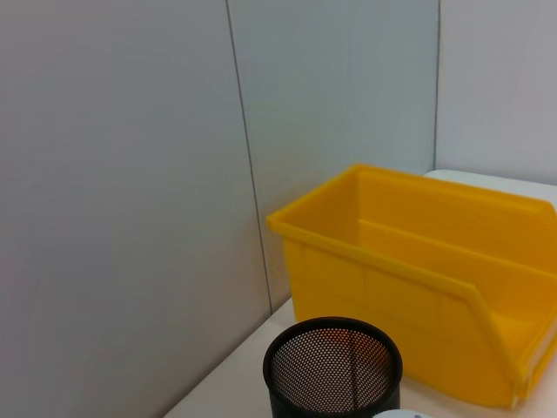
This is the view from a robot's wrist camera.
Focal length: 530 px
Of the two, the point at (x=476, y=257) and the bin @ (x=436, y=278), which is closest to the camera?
The bin @ (x=436, y=278)
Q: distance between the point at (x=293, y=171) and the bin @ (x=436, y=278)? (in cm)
19.9 centimeters
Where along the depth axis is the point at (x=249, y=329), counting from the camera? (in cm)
50.7 centimeters
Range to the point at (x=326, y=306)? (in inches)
18.0 inches
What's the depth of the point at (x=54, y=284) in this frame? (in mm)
330 millimeters
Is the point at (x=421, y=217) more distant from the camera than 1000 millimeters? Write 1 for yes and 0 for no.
0
